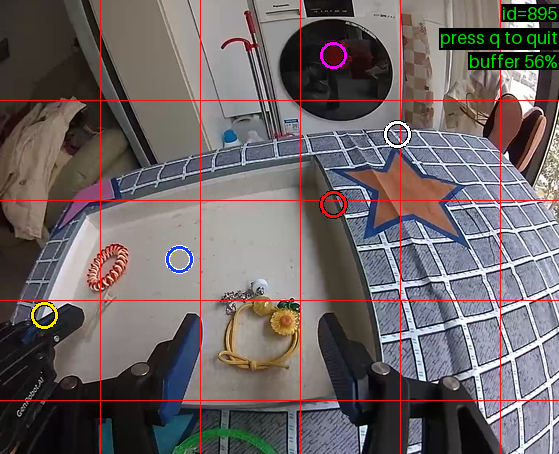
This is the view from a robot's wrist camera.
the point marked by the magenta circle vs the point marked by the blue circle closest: The point marked by the blue circle
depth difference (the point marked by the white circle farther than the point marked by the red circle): 119 millimetres
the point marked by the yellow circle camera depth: 162 millimetres
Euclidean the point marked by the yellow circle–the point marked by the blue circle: 162 millimetres
